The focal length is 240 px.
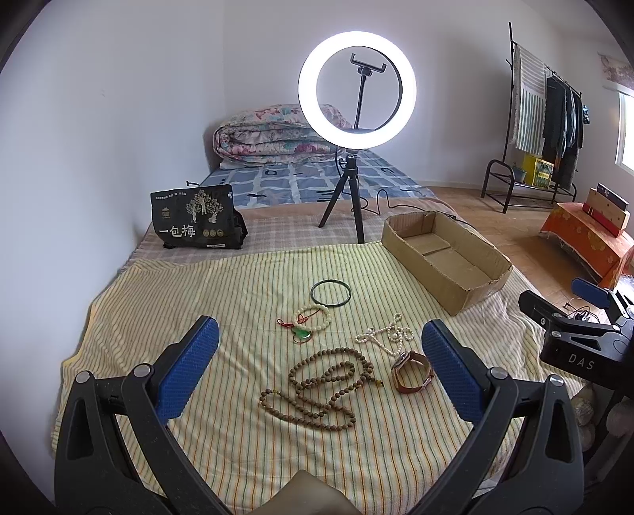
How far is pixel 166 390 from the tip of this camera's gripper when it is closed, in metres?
0.09

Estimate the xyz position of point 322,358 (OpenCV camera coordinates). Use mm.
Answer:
(6, 148, 311)

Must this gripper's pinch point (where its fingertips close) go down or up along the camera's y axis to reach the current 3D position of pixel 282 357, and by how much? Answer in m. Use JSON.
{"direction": "down", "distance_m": 0.113}

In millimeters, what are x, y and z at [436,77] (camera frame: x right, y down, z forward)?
(940, -1371, 1405)

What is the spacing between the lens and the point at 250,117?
3.553 feet

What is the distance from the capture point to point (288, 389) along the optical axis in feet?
0.89

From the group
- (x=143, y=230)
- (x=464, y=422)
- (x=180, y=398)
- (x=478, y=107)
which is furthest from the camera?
(x=478, y=107)

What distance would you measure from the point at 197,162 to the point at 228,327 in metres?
0.97

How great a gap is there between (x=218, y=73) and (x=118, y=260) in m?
1.37

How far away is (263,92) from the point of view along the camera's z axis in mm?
1385

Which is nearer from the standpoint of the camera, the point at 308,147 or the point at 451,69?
the point at 308,147

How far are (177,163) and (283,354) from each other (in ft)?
2.81

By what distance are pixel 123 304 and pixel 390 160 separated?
1.93 m

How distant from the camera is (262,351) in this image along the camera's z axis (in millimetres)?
316

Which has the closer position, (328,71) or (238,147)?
(238,147)

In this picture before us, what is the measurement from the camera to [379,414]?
0.24m

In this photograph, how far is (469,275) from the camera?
0.43 metres

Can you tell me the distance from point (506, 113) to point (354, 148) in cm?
230.1

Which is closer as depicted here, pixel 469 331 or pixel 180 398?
pixel 180 398

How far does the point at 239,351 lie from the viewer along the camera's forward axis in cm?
31.5

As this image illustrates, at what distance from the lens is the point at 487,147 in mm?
1747

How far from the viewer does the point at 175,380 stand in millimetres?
66

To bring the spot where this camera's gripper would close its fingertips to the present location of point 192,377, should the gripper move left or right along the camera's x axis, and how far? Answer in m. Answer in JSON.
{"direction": "left", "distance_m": 0.049}

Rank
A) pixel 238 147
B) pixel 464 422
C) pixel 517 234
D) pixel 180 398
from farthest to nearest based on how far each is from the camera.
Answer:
pixel 517 234, pixel 238 147, pixel 464 422, pixel 180 398

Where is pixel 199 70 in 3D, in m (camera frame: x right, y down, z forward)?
(-0.597, -0.904, 0.875)

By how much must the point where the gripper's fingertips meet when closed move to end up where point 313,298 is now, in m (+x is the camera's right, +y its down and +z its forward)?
(-0.008, 0.047, 0.274)

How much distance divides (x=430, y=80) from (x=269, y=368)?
2.10 meters
